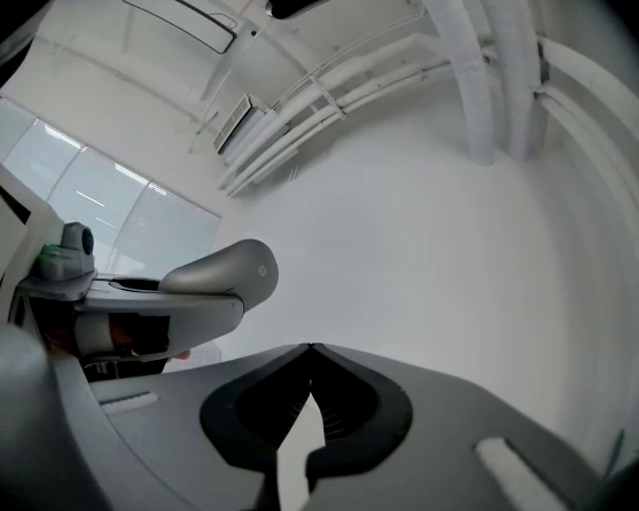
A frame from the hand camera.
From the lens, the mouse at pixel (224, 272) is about 4.9 in away.
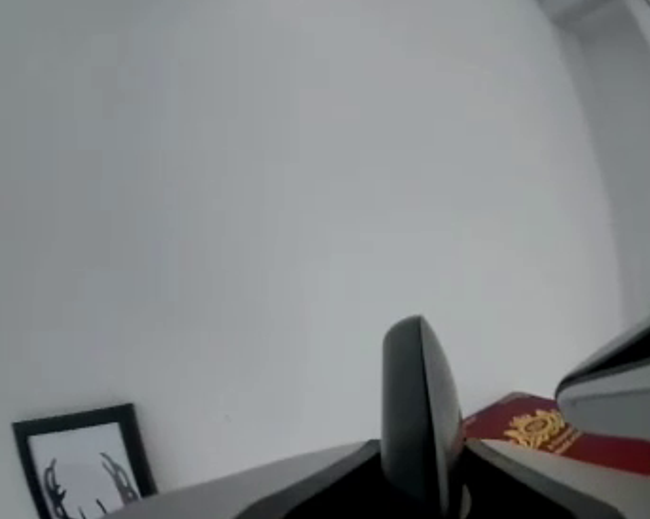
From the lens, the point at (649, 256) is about 24.3 in away.
